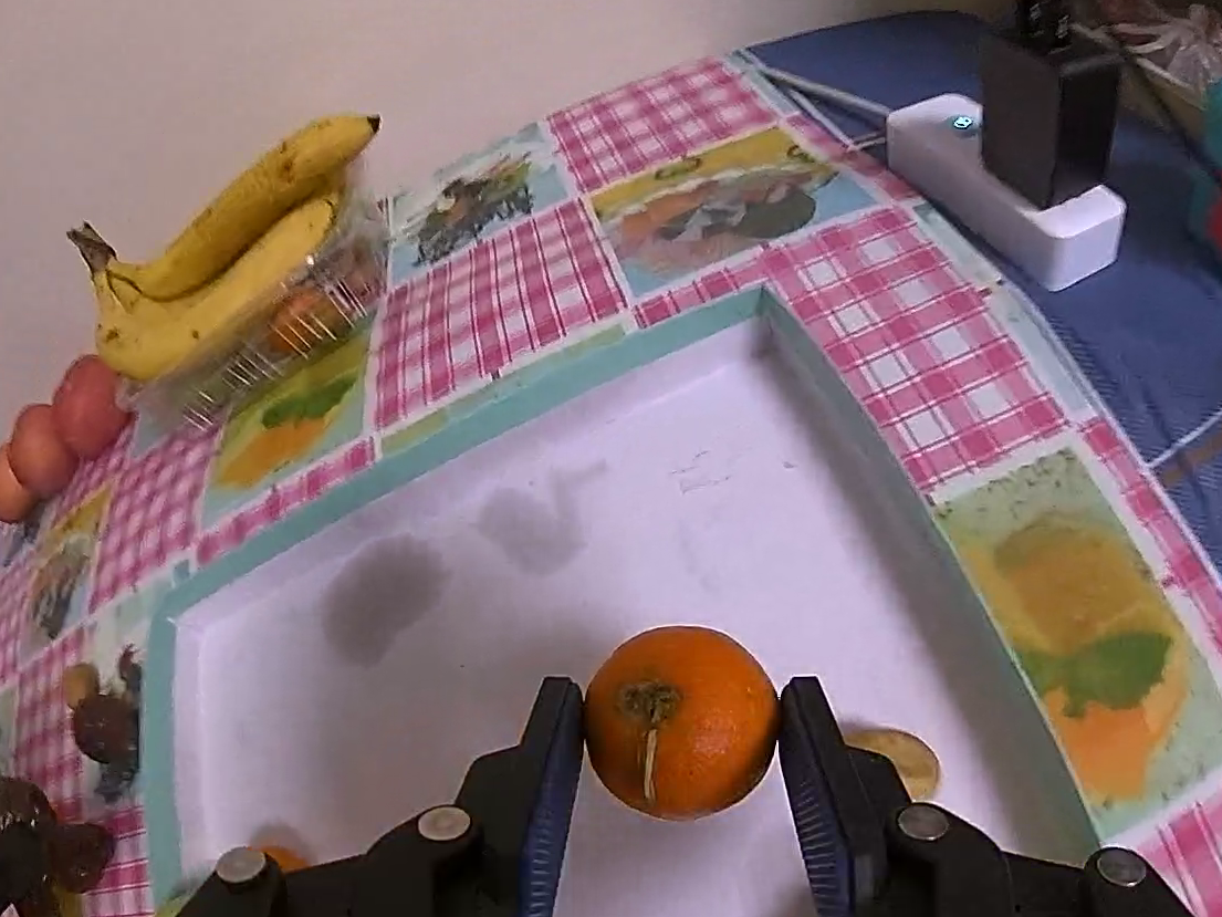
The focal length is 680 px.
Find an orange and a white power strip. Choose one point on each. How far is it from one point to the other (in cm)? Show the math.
Orange: pixel (683, 736), depth ≈ 10.1 cm
White power strip: pixel (1002, 200), depth ≈ 22.3 cm
Offset across the image ≈ 20.4 cm
Depth offset = 22.3 - 10.1 = 12.2 cm
Total distance = sqrt(offset across the image^2 + depth offset^2) = sqrt(20.4^2 + 12.2^2) = 23.8 cm
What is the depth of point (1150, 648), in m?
0.158
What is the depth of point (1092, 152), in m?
0.191
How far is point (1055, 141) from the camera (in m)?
0.183
